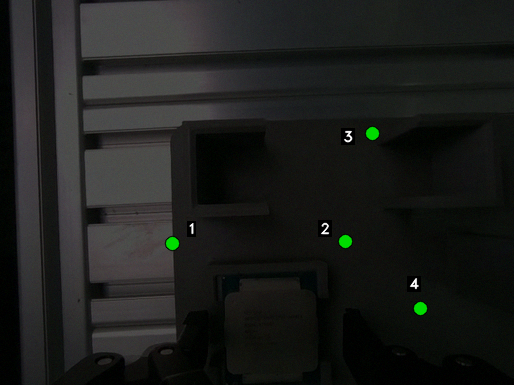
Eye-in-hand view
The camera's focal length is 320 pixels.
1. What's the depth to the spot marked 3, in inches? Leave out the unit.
6.5
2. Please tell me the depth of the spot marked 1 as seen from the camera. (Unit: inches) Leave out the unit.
6.6
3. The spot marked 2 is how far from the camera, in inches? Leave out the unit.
6.5
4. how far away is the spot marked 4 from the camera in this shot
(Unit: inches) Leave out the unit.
6.5
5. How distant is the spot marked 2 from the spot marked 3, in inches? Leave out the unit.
2.3
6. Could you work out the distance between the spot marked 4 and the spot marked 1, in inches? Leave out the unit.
5.3
